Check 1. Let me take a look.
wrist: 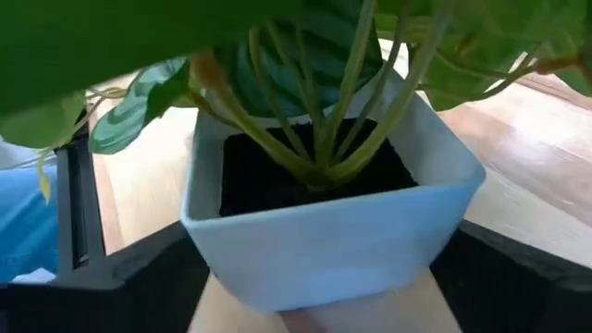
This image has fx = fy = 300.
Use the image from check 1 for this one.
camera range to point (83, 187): 166 millimeters
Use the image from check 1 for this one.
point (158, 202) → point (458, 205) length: 139 millimeters
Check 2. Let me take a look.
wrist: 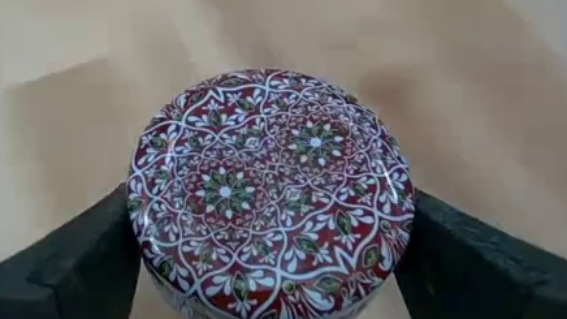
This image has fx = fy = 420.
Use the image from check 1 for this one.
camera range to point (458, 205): 71 millimeters
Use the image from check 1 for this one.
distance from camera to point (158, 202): 155 millimeters
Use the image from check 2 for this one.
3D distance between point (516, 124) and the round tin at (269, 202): 149 millimeters
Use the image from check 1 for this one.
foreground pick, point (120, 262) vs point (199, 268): point (120, 262)
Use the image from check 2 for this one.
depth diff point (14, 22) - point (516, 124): -25 millimeters
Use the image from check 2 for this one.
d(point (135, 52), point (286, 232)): 124 millimeters
